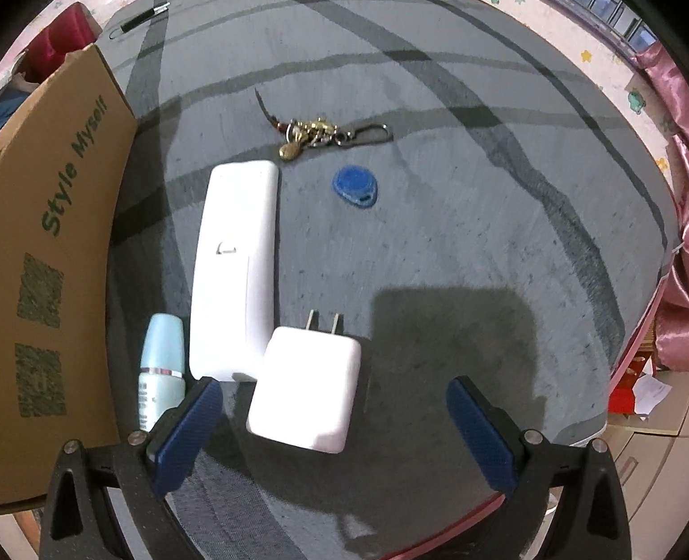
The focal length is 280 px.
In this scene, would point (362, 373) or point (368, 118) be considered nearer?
point (362, 373)

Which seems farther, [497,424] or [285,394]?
[285,394]

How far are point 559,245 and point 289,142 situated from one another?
210 millimetres

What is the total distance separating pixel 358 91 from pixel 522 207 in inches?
6.51

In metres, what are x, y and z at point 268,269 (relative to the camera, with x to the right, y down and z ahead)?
(-0.040, -0.006, 0.143)

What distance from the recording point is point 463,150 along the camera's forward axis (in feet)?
0.612

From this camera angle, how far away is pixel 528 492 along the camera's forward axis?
0.039 m

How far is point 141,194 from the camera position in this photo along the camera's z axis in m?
0.156

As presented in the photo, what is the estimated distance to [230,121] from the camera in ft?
0.594

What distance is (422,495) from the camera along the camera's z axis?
0.344 ft

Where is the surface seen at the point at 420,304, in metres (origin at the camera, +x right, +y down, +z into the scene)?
(0.041, 0.013, 0.145)

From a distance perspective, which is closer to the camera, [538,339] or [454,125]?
[538,339]

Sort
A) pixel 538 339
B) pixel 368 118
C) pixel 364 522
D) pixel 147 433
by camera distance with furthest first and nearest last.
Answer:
1. pixel 368 118
2. pixel 538 339
3. pixel 364 522
4. pixel 147 433

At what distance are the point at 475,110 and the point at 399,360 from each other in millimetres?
238

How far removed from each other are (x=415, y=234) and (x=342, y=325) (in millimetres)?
69

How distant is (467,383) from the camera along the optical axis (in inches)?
3.74

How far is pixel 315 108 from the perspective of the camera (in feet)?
0.626

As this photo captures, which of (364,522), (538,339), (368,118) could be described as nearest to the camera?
(364,522)

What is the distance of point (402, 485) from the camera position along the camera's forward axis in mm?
106

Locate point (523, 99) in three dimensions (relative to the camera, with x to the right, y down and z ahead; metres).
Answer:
(0.220, -0.227, 0.229)

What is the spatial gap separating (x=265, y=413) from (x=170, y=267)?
0.105m

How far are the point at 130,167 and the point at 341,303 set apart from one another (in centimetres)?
20.7

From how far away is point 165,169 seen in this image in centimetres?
16.3
